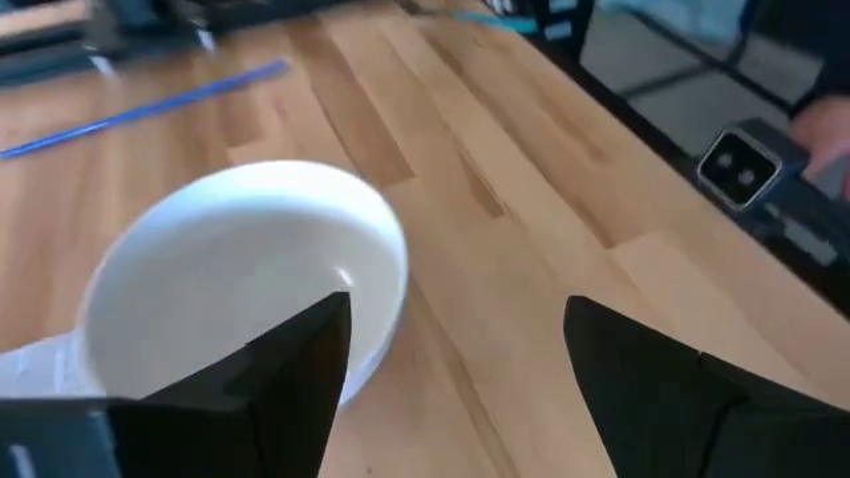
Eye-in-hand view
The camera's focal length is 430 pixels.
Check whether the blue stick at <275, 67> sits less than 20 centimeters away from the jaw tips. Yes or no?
No.
